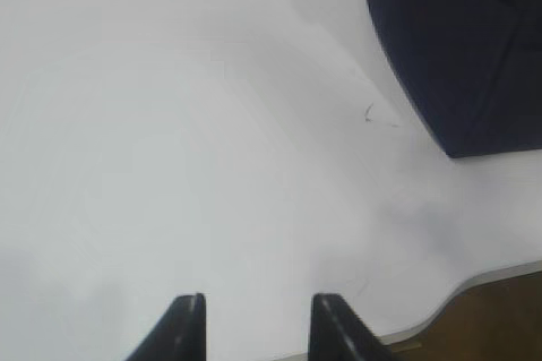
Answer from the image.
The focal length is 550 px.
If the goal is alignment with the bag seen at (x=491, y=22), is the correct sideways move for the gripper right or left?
right
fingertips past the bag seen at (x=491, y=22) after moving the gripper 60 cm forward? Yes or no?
yes
